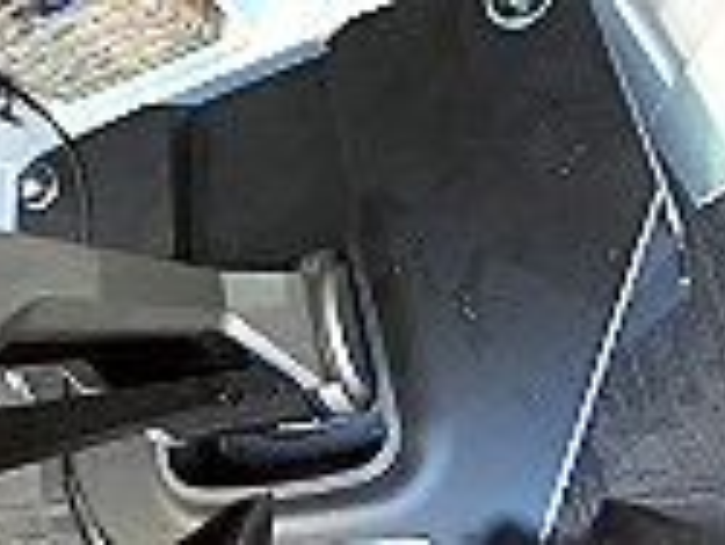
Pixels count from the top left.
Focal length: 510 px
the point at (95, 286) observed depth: 19 centimeters.
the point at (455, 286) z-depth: 40 centimeters.
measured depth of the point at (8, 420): 16 centimeters.
